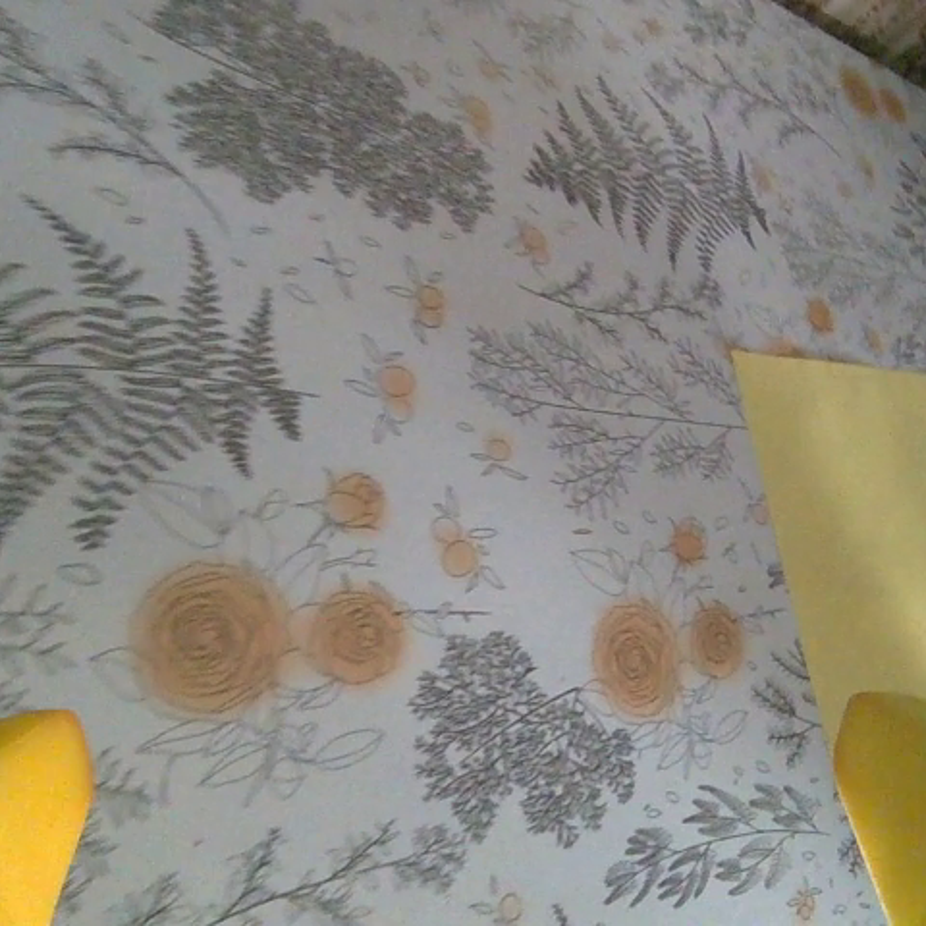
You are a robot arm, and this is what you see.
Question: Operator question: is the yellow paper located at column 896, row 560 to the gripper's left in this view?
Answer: No

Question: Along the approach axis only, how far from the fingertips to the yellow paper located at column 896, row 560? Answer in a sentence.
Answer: For the fingertips to be even with the yellow paper located at column 896, row 560, the arm must advance 9.3 in.

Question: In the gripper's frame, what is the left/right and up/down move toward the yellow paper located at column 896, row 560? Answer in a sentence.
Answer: The sideways and vertical offset from the gripper's axis to the yellow paper located at column 896, row 560 is 8.4 in to the right and 5.0 in down.

